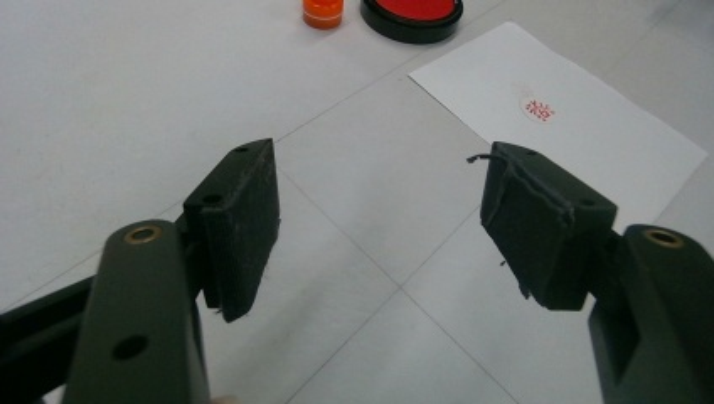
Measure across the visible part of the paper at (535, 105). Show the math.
Actual span ~ 14.7 cm
Endpoints: (455, 51), (673, 198)
Span in pixels = sqrt((673 - 455)**2 + (198 - 51)**2) = 263 px
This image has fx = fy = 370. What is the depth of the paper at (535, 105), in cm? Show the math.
Depth = focal length * actual span / span in pixels = 370 * 14.7 / 263 = 20.7 cm
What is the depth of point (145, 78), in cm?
19.2
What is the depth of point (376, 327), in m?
0.140
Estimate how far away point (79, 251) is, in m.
0.141
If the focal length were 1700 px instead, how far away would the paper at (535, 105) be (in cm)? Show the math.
Depth = focal length * actual span / span in pixels = 1700 * 14.7 / 263 = 95.0 cm
